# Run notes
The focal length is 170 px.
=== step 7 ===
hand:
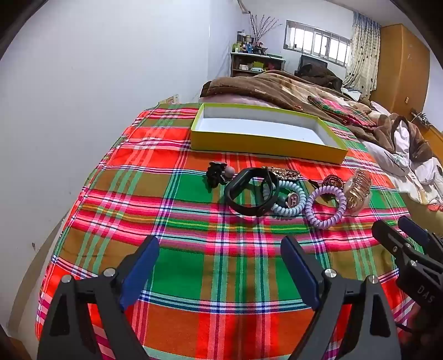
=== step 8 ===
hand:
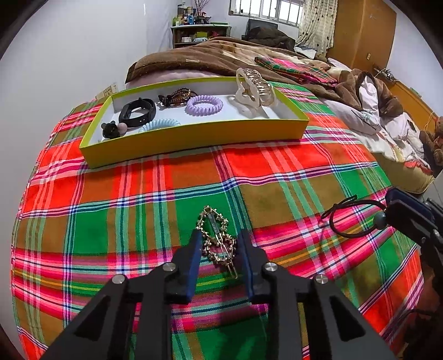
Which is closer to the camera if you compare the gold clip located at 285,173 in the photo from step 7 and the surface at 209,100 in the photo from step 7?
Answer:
The gold clip located at 285,173 in the photo from step 7 sits closer.
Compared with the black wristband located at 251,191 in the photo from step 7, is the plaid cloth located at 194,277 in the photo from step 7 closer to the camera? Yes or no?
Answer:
yes
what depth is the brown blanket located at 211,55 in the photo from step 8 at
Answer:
Estimated at 45.8 centimetres.
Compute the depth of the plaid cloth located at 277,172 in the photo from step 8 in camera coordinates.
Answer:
The depth is 16.9 centimetres.
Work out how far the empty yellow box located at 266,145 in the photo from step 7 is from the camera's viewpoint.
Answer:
Maybe 24.8 centimetres.
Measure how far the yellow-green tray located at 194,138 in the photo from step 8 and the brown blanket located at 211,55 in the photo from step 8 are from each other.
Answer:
It's about 50.8 centimetres.
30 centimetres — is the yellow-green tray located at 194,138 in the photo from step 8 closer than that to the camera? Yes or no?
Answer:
yes
